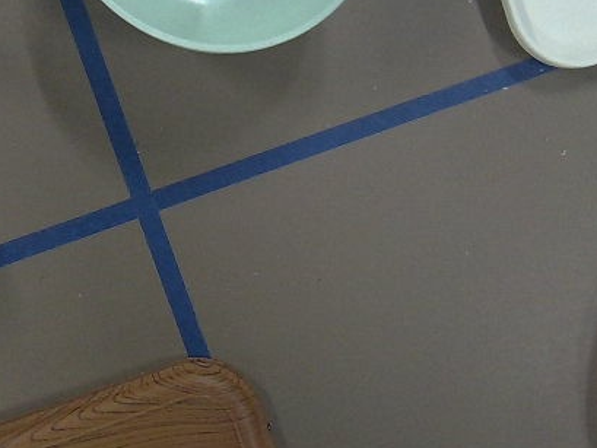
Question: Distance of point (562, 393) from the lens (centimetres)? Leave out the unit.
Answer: 36.0

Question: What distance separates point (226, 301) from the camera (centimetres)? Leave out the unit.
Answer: 32.8

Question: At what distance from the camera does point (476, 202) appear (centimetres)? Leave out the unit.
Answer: 35.0

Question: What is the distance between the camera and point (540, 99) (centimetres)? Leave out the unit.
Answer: 35.5

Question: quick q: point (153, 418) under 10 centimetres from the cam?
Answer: No

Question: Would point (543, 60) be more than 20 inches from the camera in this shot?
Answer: No

